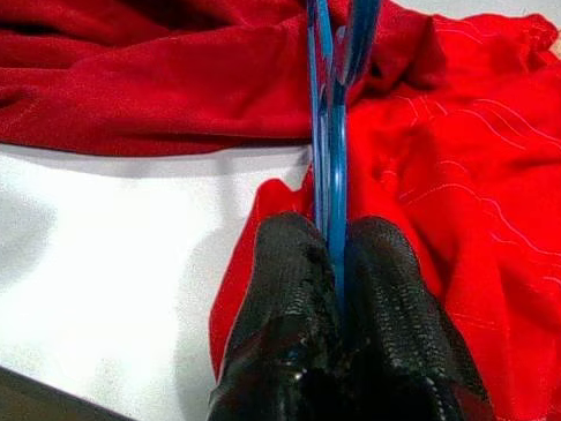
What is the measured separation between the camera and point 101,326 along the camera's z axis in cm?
16.9

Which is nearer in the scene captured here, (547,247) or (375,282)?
(375,282)

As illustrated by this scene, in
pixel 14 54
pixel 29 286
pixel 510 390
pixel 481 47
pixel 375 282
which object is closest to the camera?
pixel 375 282

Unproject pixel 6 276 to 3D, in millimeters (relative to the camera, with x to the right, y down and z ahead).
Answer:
(-102, 25, 177)

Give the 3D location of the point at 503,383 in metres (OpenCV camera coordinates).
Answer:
(0.061, 0.048, 0.126)

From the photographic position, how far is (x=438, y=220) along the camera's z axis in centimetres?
16.6

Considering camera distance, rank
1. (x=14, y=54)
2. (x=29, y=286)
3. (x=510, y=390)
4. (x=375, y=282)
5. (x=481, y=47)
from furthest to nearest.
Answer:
1. (x=481, y=47)
2. (x=14, y=54)
3. (x=29, y=286)
4. (x=510, y=390)
5. (x=375, y=282)

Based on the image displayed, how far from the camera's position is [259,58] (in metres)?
0.25

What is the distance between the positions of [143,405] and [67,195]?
10.3cm

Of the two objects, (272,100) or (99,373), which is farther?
(272,100)

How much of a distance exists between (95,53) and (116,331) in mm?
162

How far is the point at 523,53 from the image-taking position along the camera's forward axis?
0.990 feet

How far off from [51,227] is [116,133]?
5.7 centimetres

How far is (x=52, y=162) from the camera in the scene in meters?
0.22

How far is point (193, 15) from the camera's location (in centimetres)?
27.4

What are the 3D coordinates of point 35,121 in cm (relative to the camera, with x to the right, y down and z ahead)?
(-11.6, -4.2, 22.2)

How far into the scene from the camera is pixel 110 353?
163 mm

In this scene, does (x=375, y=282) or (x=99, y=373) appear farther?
(x=99, y=373)

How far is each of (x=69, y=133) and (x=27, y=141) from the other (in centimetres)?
2.0

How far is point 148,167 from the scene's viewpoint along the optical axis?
0.23 metres

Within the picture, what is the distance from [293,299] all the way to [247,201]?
0.16 meters

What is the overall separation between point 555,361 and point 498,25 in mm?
291

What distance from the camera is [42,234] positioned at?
0.19 meters
